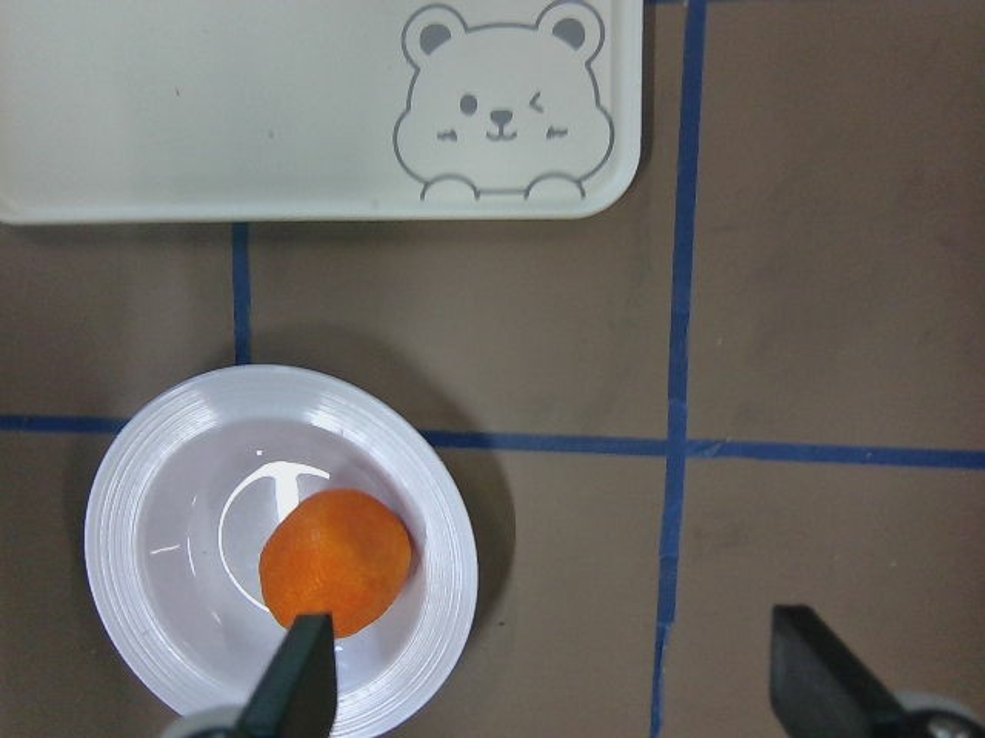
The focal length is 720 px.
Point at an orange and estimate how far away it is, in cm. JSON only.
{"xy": [336, 557], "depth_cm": 36.1}
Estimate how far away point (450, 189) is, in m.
0.386
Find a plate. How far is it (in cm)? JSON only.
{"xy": [200, 477], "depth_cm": 40.8}
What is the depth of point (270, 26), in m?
0.384
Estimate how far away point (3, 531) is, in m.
0.448
